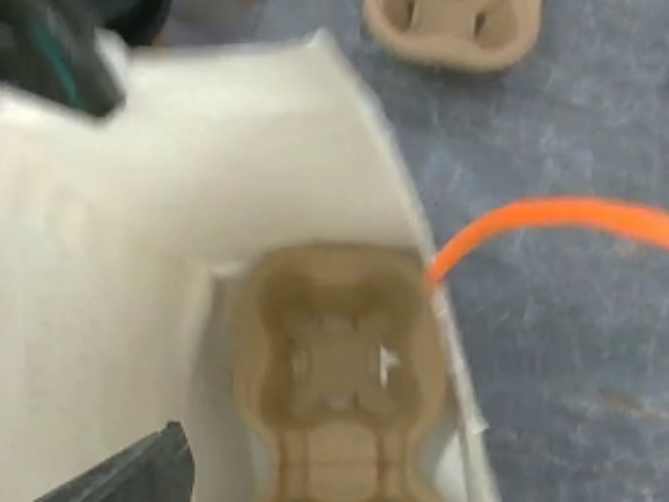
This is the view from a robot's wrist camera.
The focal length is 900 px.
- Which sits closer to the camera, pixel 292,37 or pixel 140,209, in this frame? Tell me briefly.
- Pixel 140,209, by the look of it.
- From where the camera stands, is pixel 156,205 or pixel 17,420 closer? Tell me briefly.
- Pixel 17,420 is in front.
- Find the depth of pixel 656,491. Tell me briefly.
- The camera is 48.8cm from pixel 656,491.
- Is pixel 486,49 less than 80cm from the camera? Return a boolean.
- true
